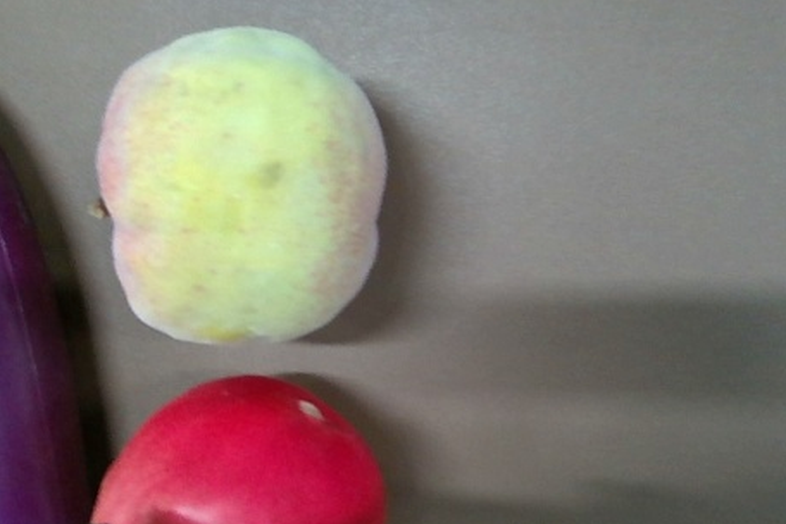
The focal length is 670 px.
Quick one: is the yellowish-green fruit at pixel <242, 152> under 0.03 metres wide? no
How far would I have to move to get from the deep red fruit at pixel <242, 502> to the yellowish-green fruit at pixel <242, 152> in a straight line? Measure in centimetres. 8.0 centimetres
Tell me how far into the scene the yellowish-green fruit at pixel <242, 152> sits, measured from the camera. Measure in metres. 0.140 metres
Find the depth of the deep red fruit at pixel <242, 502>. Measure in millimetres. 156 millimetres
